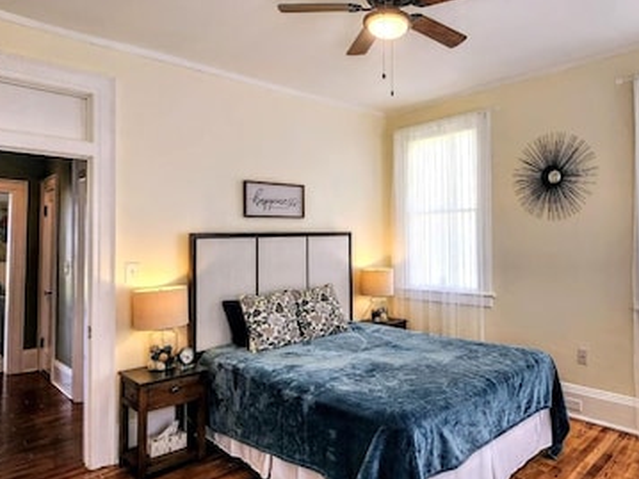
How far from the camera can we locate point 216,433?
124 inches

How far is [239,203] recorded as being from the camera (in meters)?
3.84

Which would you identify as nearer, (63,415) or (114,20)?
(114,20)

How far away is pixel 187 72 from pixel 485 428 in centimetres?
304

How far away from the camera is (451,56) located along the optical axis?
3289mm

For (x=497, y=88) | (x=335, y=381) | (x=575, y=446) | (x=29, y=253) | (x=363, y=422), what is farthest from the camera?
(x=29, y=253)

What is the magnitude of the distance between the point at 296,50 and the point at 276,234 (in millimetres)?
1423

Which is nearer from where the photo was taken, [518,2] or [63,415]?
[518,2]

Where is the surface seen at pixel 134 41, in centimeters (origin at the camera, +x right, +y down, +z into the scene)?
(-115, -126, 324)

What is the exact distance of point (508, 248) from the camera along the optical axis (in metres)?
3.78

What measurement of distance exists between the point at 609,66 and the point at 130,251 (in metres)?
3.50

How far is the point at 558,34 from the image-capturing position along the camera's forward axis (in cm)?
285

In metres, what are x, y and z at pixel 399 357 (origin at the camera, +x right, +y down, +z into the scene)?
(0.51, 0.73, 2.94)

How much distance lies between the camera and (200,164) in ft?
11.9

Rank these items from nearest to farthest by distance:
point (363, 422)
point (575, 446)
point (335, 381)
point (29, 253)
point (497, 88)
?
point (363, 422), point (335, 381), point (575, 446), point (497, 88), point (29, 253)

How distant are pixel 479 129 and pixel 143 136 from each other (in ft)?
8.49

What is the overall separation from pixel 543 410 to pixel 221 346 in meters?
2.19

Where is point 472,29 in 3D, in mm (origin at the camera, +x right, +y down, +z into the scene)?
(950, -1296, 2840)

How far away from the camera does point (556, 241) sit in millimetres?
3458

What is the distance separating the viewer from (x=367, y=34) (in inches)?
96.5

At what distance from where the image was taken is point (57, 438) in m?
3.64

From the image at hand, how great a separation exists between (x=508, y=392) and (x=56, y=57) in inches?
128
